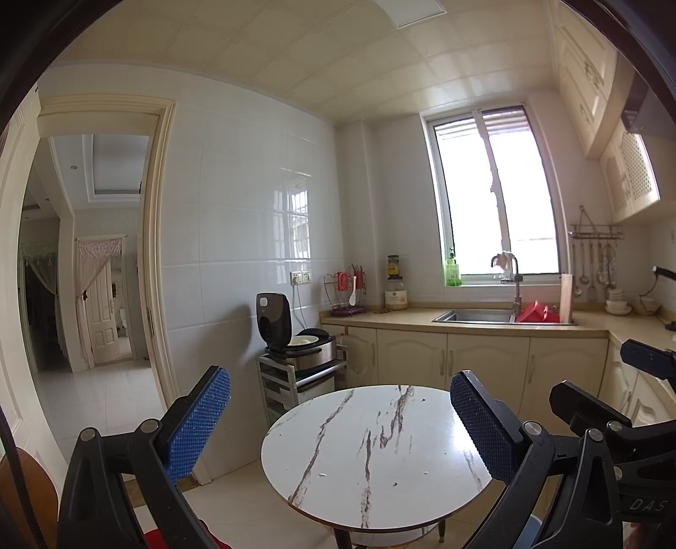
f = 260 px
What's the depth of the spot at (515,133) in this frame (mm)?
The depth is 1403 mm.
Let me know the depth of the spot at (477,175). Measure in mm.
It's roughly 1611 mm from the lens.
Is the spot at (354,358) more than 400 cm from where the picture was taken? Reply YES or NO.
NO
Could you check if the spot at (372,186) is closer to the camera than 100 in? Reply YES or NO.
YES
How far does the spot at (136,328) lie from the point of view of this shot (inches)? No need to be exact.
Close to 92 in.
